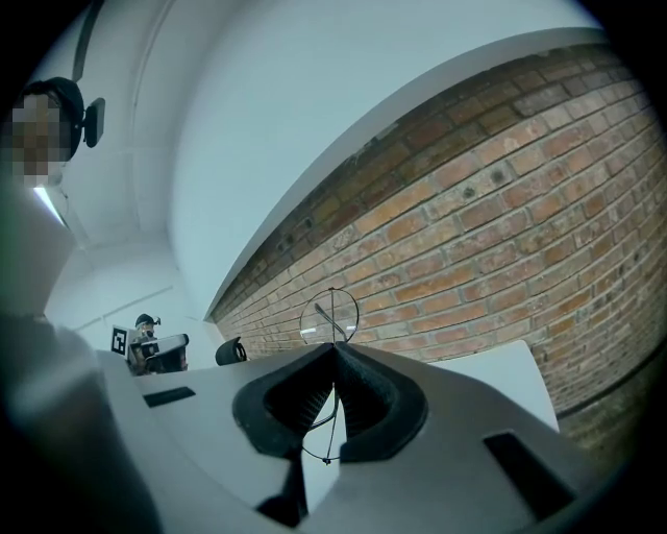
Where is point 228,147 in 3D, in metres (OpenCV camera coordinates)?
(-0.404, -0.465, 0.453)

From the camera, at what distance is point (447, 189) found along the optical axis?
30.4cm

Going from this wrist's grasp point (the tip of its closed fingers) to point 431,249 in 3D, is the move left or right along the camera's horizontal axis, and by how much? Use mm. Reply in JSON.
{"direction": "right", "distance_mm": 263}

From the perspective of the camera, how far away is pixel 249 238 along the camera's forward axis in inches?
20.66

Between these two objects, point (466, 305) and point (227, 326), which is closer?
point (466, 305)

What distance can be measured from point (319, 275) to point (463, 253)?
1.535 feet

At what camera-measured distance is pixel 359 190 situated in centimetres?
41.9

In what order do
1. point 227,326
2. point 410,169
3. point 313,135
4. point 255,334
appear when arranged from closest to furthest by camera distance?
point 313,135 → point 410,169 → point 255,334 → point 227,326

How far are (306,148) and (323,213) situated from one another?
0.714ft

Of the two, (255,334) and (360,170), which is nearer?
(360,170)

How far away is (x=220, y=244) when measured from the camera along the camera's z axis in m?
0.690

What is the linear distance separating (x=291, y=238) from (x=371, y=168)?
0.390 meters

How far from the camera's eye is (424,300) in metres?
0.413

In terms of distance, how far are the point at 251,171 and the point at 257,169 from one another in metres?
0.036

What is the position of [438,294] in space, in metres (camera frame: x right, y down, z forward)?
(0.293, 0.075, 0.387)

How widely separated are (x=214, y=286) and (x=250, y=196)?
0.840 m

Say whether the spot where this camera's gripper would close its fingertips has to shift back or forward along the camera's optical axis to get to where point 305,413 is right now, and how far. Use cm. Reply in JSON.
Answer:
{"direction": "back", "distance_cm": 3.9}

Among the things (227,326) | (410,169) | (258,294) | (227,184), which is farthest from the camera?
(227,326)

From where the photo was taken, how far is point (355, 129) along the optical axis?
262 millimetres

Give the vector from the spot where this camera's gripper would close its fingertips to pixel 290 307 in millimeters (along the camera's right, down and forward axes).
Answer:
(-209, 146, 656)

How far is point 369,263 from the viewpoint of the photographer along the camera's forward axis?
1.551 ft

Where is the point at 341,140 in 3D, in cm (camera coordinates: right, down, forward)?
(1.7, -27.0, 27.9)

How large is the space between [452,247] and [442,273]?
0.242 feet

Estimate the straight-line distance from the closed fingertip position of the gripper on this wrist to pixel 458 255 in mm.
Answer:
403

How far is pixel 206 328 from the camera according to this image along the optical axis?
6.479 ft

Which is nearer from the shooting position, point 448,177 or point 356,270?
point 448,177

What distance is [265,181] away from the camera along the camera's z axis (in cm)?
40.4
